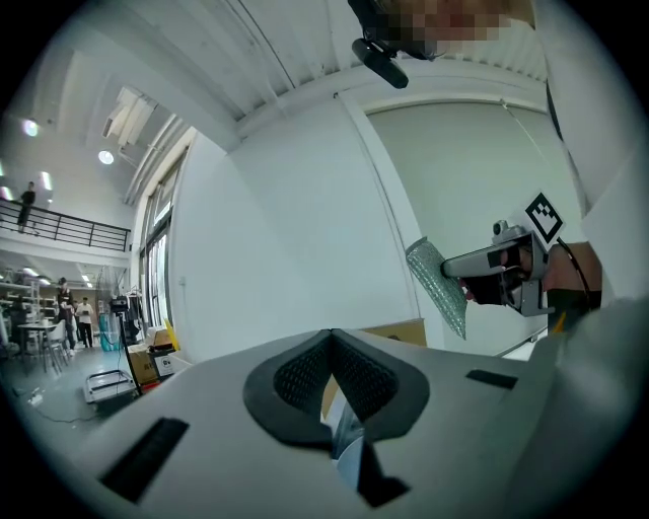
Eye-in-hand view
What's the camera's distance to the scrubber located at (438,287)? Roughly is fine. 17 cm
What is the depth value of the surface at (327,138)? Roughly is fine. 93 cm
Would you say the surface at (274,161) is behind the surface at (210,163), depth-wise, from the camera's view? Reply YES or NO. NO
Please report the distance between the lens and the surface at (257,215). Roughly is fine. 101 cm
State how much farther from the camera the surface at (250,202) is than the surface at (284,264). Roughly is fine. 15 cm
